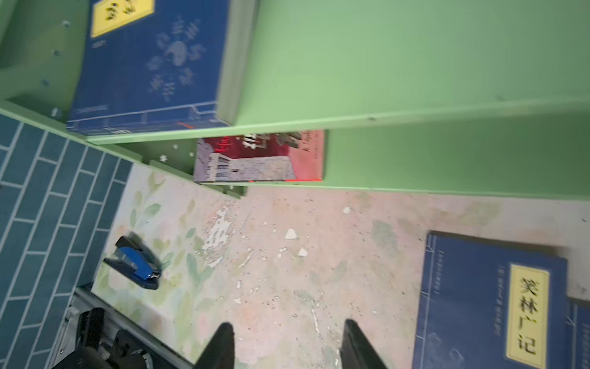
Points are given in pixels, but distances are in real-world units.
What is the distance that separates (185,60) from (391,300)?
0.359 metres

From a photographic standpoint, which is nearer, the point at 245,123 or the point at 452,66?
the point at 452,66

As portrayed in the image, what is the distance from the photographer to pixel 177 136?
21.0cm

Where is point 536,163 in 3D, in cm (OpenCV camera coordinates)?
(20.5, -1.7, 23.6)

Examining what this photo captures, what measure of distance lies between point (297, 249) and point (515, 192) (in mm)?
286

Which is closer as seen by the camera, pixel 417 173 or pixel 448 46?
pixel 448 46

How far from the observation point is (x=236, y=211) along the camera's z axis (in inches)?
19.67

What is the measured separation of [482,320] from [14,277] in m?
0.838

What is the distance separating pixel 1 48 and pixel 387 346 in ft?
1.616

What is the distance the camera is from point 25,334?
1.849 feet

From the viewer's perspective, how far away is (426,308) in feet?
1.131

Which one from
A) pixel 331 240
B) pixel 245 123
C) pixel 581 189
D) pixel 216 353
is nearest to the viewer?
pixel 216 353

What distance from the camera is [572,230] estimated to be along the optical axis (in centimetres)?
31.6

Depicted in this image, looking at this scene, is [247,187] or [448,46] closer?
[448,46]

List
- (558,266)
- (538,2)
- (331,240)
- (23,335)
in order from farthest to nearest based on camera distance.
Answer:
(23,335) > (331,240) > (558,266) > (538,2)

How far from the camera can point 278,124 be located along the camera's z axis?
16.5 centimetres

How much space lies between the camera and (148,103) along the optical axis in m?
0.192

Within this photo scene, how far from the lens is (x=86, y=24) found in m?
0.261

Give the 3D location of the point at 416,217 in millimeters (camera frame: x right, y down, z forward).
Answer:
(169, 42, 379)

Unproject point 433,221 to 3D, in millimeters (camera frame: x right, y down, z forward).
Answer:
(187, 47, 371)

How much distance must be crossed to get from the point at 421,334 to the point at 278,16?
366 millimetres

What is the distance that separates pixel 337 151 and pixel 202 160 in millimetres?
198

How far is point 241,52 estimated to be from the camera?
7.06 inches
